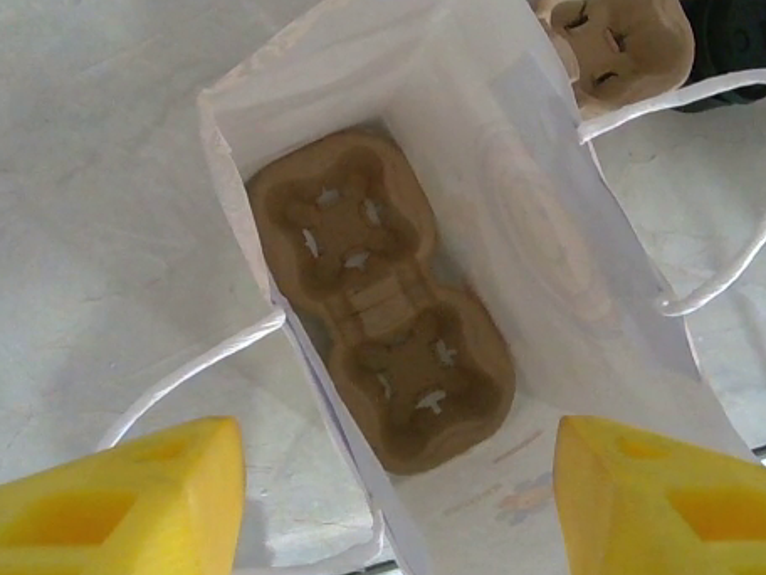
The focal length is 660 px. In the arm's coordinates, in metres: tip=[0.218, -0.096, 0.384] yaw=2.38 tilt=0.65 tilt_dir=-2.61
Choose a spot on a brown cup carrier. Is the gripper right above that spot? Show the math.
Brown cup carrier: at (378, 301)
Spot straight below the gripper: (319, 378)
Gap right in the picture ≈ 0.056 m
Gap up in the picture ≈ 0.028 m
Picture right, in the arm's axes = (cos(yaw), sin(yaw)) = (cos(2.38), sin(2.38)) = (-0.724, 0.690)
Picture up, in the arm's axes = (-sin(yaw), cos(yaw)) = (-0.690, -0.724)
Move = gap right × picture right + gap up × picture up = 0.056 × (-0.724, 0.690) + 0.028 × (-0.690, -0.724) = (-0.060, 0.018) m
Goal = tip + move = (0.218, -0.096) + (-0.060, 0.018) = (0.158, -0.078) m
Distance to move = √((-0.060)² + 0.018²) = 0.063 m
Lined up (within 0.02 m)? 0.063 ≥ 0.02, so no
